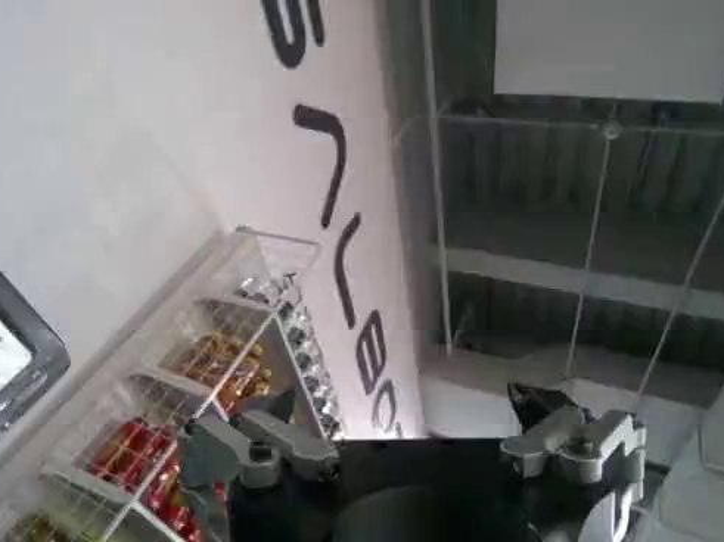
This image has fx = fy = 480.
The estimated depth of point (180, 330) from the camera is 40.8 centimetres.
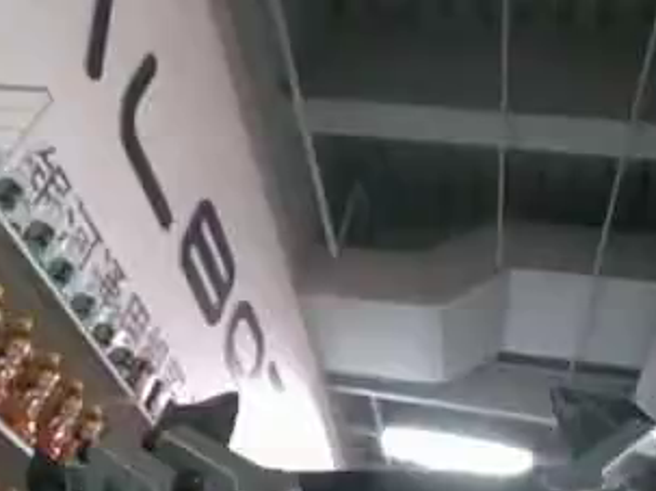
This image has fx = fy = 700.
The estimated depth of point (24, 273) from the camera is 41.5 centimetres.
